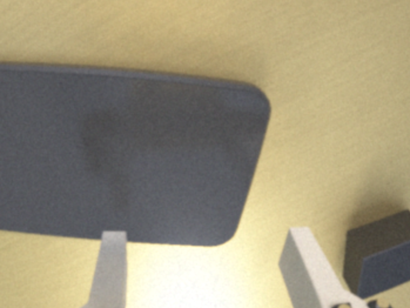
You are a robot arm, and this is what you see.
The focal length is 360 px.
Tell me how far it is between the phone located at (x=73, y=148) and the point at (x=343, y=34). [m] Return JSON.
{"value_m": 0.114}

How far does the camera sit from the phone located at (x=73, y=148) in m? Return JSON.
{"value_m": 0.129}

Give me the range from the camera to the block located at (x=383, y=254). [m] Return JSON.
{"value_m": 0.167}

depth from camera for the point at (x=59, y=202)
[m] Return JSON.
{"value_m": 0.140}

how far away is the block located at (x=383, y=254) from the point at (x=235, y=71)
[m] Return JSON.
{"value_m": 0.118}

